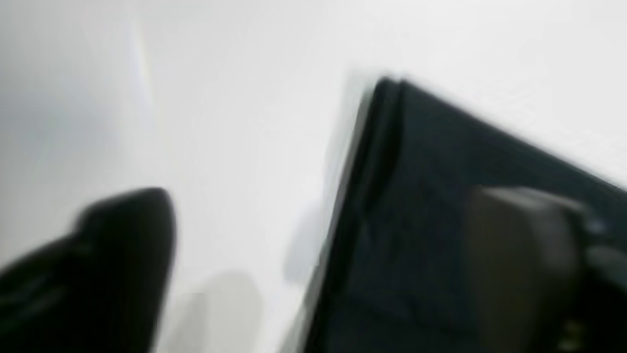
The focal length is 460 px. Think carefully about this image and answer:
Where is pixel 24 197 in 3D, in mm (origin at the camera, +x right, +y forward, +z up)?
(-117, 190, -9)

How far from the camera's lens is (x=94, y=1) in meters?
0.213

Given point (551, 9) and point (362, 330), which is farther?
point (551, 9)

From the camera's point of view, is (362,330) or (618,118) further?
(618,118)

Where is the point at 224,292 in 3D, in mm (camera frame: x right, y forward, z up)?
(-38, 196, -50)

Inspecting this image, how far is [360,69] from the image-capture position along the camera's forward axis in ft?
0.757

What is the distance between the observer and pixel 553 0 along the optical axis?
0.263 m

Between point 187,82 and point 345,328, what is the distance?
0.422ft

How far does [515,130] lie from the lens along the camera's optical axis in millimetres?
240

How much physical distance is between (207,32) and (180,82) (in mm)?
27

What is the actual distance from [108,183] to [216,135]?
1.97 inches

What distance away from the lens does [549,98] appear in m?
0.250

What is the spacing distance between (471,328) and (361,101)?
116 millimetres

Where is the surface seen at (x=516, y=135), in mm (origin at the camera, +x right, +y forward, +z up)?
(106, 239, 21)

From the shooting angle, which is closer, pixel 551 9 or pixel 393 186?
pixel 393 186

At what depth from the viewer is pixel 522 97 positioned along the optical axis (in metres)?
0.246

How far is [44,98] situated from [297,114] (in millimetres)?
107

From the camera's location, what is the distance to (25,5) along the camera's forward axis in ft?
0.680

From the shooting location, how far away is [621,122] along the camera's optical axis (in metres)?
0.258

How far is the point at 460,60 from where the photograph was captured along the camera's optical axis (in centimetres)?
24.3

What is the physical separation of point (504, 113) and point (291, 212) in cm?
12.5
